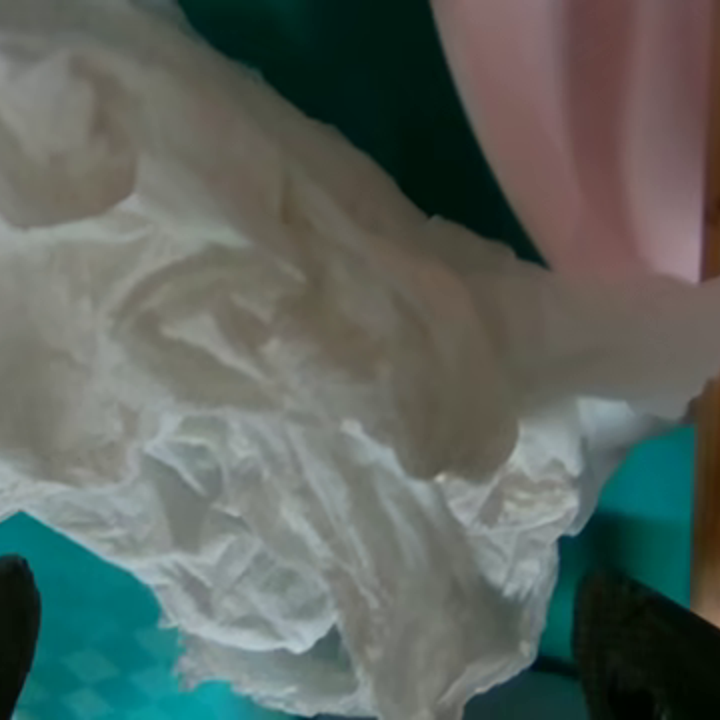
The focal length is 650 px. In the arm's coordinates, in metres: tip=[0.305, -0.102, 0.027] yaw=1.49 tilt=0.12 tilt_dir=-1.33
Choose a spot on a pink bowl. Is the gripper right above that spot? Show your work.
Pink bowl: pixel (579, 71)
Spot straight below the gripper: (306, 561)
Gap right in the picture ≈ 0.028 m
Gap up in the picture ≈ 0.070 m
Picture right, in the arm's axes = (cos(yaw), sin(yaw)) = (cos(1.49), sin(1.49)) = (0.081, 0.997)
Picture up, in the arm's axes = (-sin(yaw), cos(yaw)) = (-0.997, 0.081)
Move = gap right * picture right + gap up * picture up = 0.028 * (0.081, 0.997) + 0.070 * (-0.997, 0.081) = (-0.068, 0.034) m
Target = tip + move = (0.305, -0.102) + (-0.068, 0.034) = (0.237, -0.068) m
Distance to move = sqrt((-0.068)^2 + 0.034^2) = 0.076 m
Lined up (within 0.02 m)? 0.076 >= 0.02, so no
